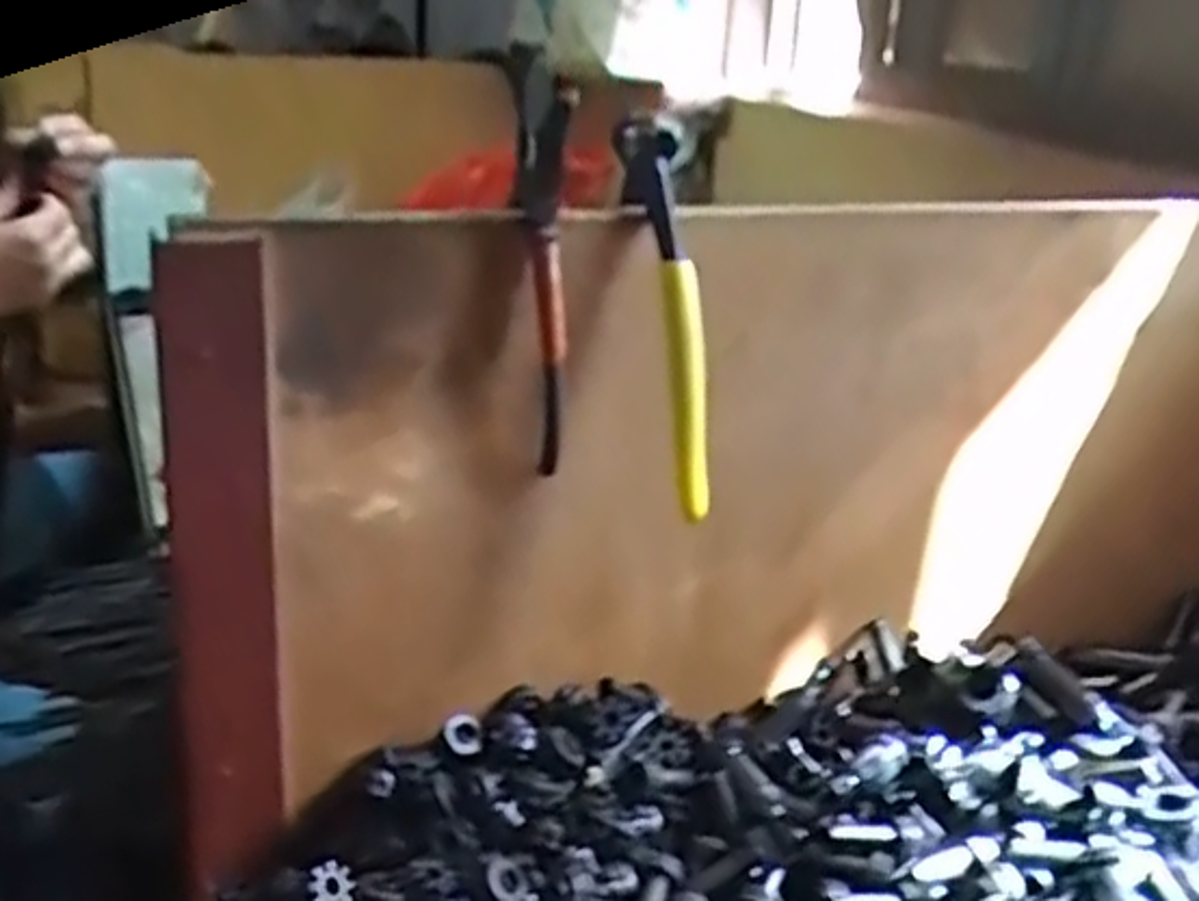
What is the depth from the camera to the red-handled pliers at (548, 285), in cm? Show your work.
Edges: (528, 43), (553, 473)
Actual size across the line of sight ≈ 16.1 cm
Apparent size = √((553 − 528)² + (473 − 43)²) = 431 px
Focal length ≈ 1250 px
Distance from the camera = focal length × actual size / apparent size = 1250 × 16.1 / 431 = 46.7 cm
